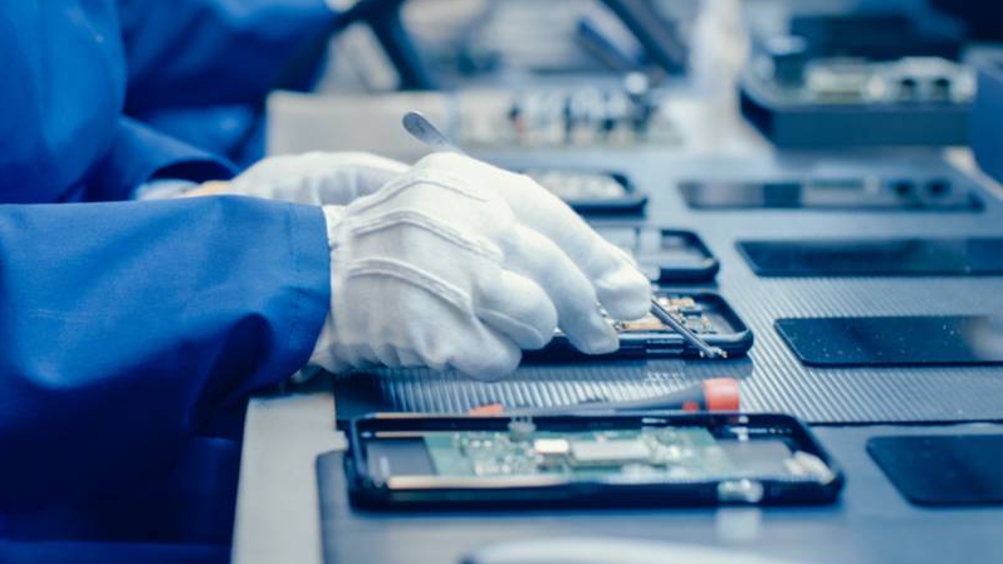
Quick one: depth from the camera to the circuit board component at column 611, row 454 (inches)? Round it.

26 in

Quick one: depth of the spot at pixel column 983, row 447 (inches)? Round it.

27 in

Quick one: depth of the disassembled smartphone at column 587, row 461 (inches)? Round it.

26 in

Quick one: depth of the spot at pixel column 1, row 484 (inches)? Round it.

30 in

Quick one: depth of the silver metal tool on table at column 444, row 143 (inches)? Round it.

31 in

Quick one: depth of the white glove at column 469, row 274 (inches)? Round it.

28 in

